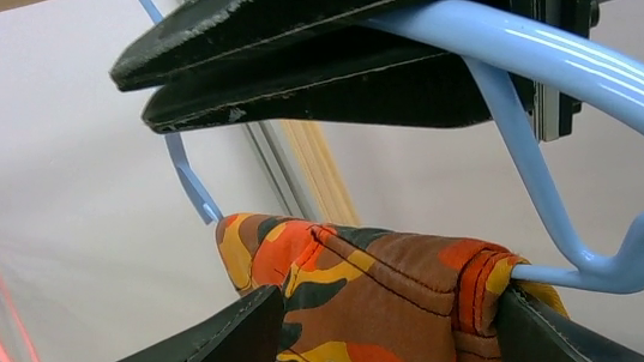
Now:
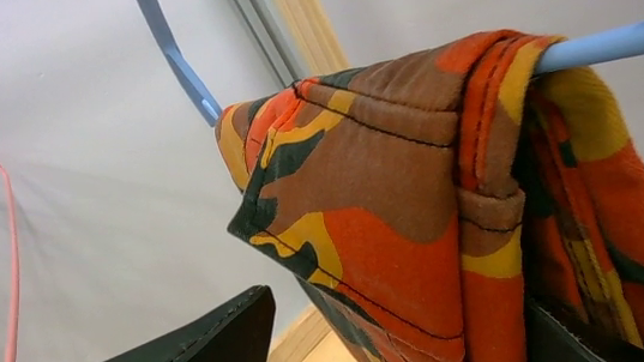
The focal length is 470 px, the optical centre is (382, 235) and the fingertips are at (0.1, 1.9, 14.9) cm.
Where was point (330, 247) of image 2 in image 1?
out of view
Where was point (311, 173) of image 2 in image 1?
[335, 311]
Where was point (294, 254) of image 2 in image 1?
out of view
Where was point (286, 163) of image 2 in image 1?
[310, 298]
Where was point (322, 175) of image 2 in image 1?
[345, 315]
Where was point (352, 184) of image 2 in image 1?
[374, 328]
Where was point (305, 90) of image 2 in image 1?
[324, 238]
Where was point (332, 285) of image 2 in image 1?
out of view
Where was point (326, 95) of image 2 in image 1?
[346, 249]
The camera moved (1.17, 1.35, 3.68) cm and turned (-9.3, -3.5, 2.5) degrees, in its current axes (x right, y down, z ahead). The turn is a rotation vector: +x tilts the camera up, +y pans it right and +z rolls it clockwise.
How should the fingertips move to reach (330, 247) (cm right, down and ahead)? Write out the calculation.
Same point in image 1: out of view, so can't triangulate
Estimated depth: about 13.5 cm
Right of the camera = (x - centre x) * depth / focal length = (330 - 382) * 13.5 / 470 = -1.5 cm
Down from the camera = (y - centre y) * depth / focal length = (247 - 235) * 13.5 / 470 = 0.3 cm
Offset = (right, down, depth) - fingertips = (-1.5, 0.3, 13.5) - (0.1, 1.9, 14.9) = (-1.6, -1.6, -1.4) cm
Would closing now pinch that exact spot? no
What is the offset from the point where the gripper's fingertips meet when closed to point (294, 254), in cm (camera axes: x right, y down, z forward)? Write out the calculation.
Same point in image 1: out of view, so can't triangulate
Estimated depth: about 14.8 cm
Right of the camera = (x - centre x) * depth / focal length = (294 - 382) * 14.8 / 470 = -2.8 cm
Down from the camera = (y - centre y) * depth / focal length = (254 - 235) * 14.8 / 470 = 0.6 cm
Offset = (right, down, depth) - fingertips = (-2.8, 0.6, 14.8) - (0.1, 1.9, 14.9) = (-2.9, -1.3, -0.1) cm
Would closing now pinch that exact spot? maybe
